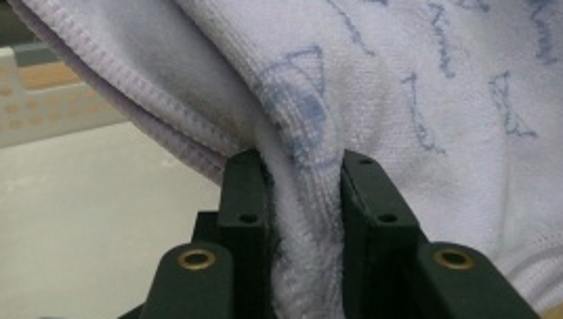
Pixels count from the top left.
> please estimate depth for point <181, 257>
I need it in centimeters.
6.8cm.
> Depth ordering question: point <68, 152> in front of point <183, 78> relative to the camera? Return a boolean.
False
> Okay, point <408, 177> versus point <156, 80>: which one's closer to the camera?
Point <156, 80>.
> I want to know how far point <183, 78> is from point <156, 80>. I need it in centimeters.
0.7cm.
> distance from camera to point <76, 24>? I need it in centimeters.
9.3cm.
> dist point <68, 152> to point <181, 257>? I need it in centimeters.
33.7cm.
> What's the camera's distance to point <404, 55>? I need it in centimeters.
13.8cm.
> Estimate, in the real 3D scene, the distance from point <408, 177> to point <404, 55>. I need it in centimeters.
3.7cm.
